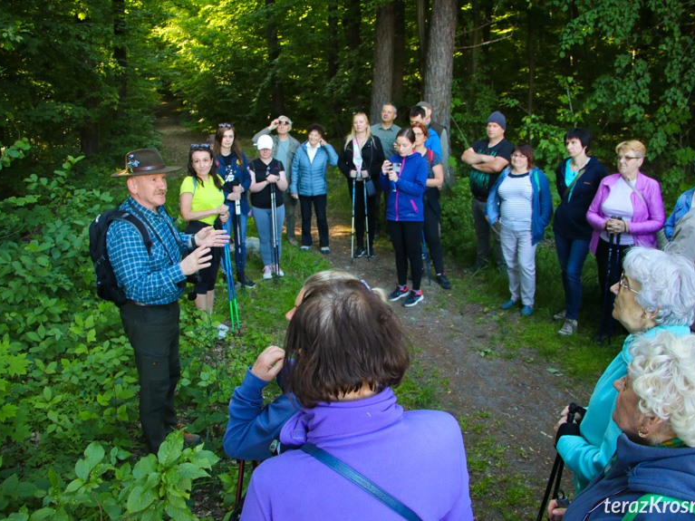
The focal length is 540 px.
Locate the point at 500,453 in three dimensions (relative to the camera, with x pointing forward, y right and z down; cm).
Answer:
(385, 110, 138)

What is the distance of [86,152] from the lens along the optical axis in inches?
481

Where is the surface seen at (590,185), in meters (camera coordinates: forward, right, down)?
(5.32, 2.40, -0.74)

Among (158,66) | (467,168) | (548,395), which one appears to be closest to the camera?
(548,395)

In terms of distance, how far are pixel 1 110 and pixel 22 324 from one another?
14.5 ft

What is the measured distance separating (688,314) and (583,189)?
10.5 ft

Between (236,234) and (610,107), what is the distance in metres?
7.13

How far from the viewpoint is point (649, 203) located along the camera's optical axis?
4.90 meters

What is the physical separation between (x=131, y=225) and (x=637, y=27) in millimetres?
11548

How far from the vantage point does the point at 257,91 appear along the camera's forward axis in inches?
756

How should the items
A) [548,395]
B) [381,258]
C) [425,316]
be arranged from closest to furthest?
[548,395], [425,316], [381,258]

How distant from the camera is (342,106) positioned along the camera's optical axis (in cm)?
1647

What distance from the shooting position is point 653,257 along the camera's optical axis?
2.52 meters

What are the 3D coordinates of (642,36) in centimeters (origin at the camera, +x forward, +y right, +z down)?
(883, 485, -367)

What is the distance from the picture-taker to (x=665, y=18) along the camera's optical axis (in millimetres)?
8420

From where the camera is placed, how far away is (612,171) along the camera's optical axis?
472 inches

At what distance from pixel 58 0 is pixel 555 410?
970cm

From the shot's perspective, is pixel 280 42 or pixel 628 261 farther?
pixel 280 42

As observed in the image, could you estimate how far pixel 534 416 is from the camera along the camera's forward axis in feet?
14.3

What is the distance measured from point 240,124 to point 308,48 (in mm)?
4891

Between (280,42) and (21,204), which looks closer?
(21,204)

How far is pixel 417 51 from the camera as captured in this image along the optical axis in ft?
49.9

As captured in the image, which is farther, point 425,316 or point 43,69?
point 43,69
